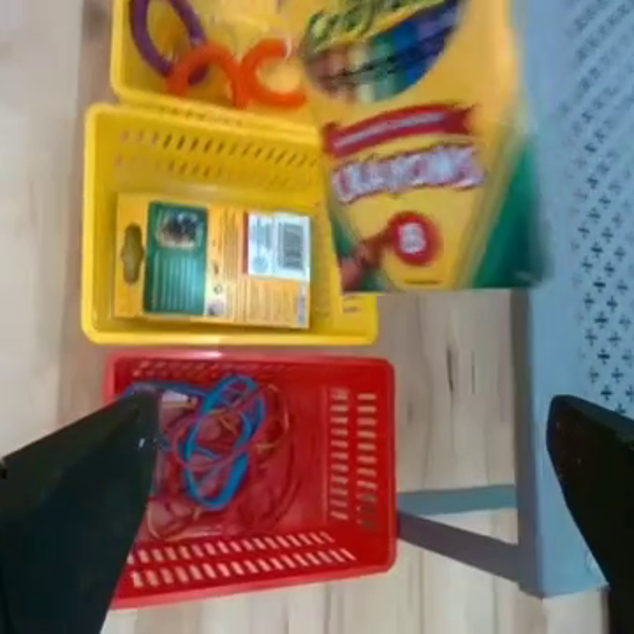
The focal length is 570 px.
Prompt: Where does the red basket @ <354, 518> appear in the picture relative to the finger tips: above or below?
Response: below

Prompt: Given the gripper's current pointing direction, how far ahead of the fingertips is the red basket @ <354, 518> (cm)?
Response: 17.0 cm

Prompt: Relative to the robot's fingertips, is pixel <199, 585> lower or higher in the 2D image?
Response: lower

